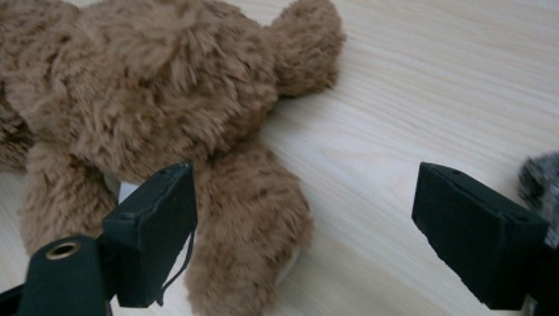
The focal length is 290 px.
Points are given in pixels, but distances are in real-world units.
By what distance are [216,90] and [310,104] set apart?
0.104 meters

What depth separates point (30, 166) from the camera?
18.0 centimetres

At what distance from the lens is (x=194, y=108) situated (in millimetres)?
165

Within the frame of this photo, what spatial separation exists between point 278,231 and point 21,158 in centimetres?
19.9

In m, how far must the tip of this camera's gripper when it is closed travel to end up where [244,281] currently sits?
0.076

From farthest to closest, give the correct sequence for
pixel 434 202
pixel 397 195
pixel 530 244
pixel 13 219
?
pixel 13 219, pixel 397 195, pixel 434 202, pixel 530 244

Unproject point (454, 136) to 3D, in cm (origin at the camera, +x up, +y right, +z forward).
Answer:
(1.6, 13.4, 21.8)

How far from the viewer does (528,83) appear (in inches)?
9.10

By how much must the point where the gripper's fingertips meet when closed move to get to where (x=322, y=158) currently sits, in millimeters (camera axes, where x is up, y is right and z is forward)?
(6, 25, 113)

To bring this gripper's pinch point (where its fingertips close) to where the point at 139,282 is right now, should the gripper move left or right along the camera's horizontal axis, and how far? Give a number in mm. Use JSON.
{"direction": "left", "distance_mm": 41}

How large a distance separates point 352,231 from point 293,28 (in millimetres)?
154

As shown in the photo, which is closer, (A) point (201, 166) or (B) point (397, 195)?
(A) point (201, 166)

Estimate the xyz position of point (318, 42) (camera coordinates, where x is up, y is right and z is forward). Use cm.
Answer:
(8.7, 3.0, 21.6)

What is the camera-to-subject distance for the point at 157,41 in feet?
0.503

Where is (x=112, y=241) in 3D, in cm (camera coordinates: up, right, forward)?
(-1.9, -3.7, 6.4)

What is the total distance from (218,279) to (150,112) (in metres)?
0.098

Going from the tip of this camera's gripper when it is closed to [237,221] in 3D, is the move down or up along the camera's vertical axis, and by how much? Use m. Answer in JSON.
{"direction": "down", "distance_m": 0.029}

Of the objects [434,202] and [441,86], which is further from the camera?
[441,86]

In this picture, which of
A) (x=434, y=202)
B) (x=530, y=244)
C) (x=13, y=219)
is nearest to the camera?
(x=530, y=244)

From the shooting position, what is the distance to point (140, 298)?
67 mm

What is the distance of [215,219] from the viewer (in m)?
0.164

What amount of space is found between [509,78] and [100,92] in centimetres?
30.1

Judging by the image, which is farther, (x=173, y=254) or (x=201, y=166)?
(x=201, y=166)

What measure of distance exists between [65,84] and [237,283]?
145mm

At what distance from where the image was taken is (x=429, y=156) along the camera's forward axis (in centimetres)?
21.4

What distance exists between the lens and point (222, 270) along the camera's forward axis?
15.4 centimetres

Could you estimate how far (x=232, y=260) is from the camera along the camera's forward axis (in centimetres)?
15.4
